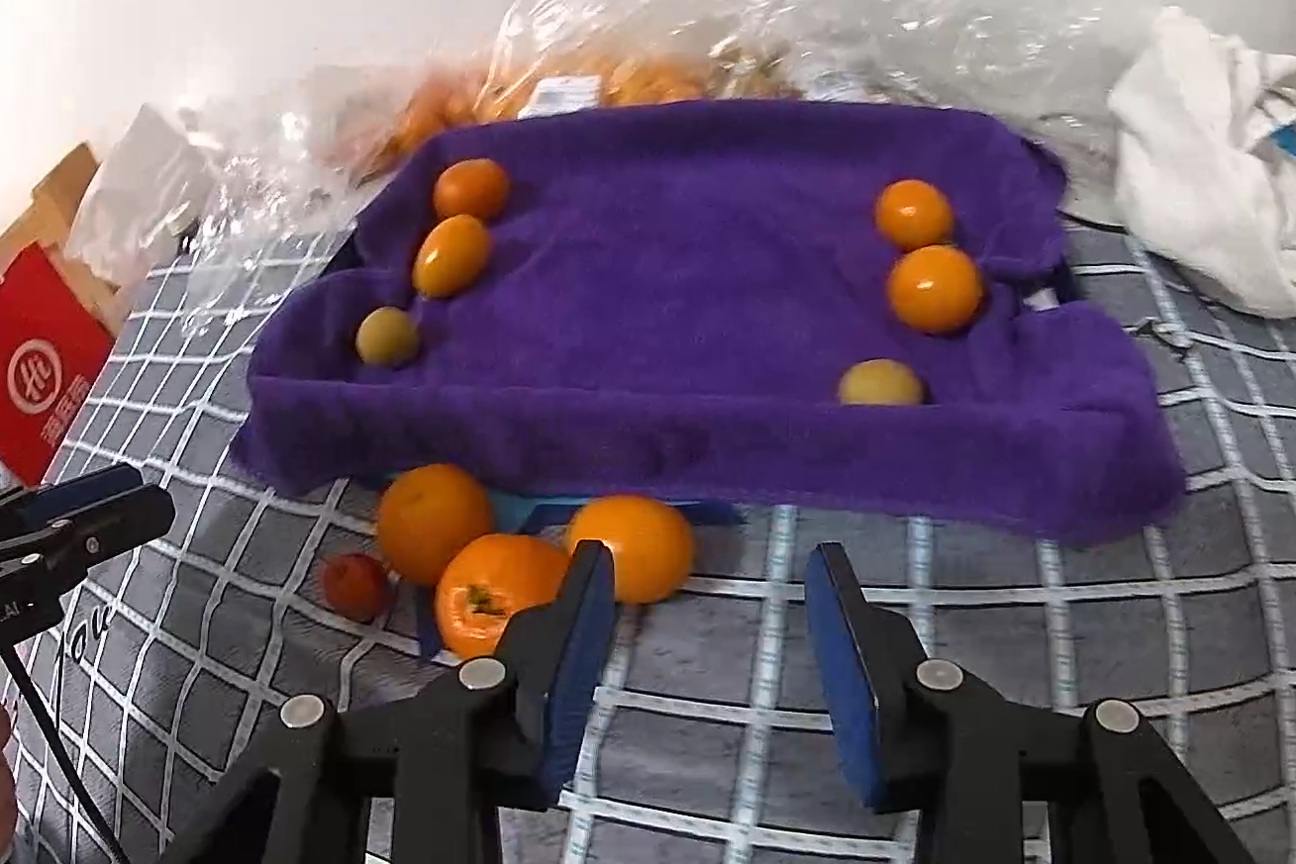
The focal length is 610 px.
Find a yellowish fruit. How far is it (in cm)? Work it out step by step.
Location: (872, 380)
Opposite edges: (840, 380), (921, 382)
Span in pixels = √((921 - 840)² + (382 - 380)²) = 81 px
Actual span ≈ 2.6 cm
Depth = focal length · actual span / span in pixels = 610 · 2.6 / 81 = 19.6 cm
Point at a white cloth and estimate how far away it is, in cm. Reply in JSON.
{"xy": [1208, 188], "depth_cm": 19.7}
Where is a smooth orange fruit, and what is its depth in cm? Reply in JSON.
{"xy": [933, 286], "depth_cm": 20.7}
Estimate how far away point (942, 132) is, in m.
0.277
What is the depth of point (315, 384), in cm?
19.6
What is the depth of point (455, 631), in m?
0.142
